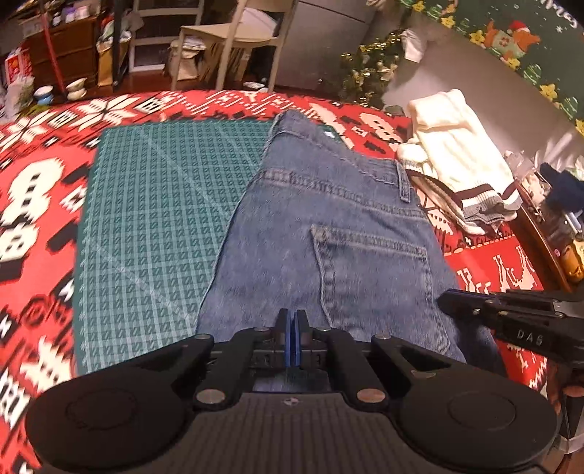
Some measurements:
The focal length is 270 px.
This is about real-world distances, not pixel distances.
| Euclidean distance the point at [362, 112] to the point at [486, 254] | 12.7 inches |
| lens-to-point at [416, 213] distance | 10.0 inches |
| the point at [238, 196] z-depth | 9.1 inches |
| less depth (the point at [450, 376] vs the point at [486, 254]) | the point at [450, 376] |
